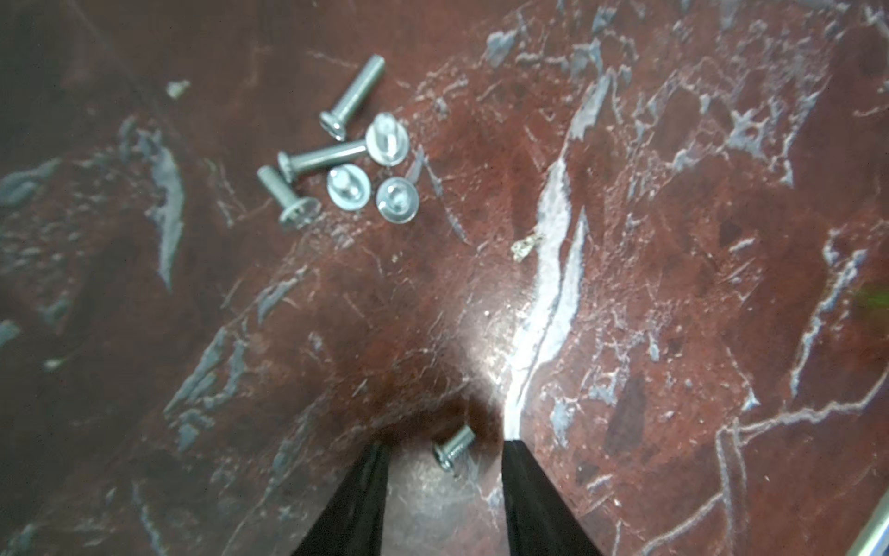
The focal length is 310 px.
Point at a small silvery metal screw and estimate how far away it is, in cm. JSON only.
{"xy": [334, 118], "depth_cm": 7.9}
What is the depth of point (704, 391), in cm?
11.4
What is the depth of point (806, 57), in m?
0.10
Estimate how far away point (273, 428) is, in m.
0.09
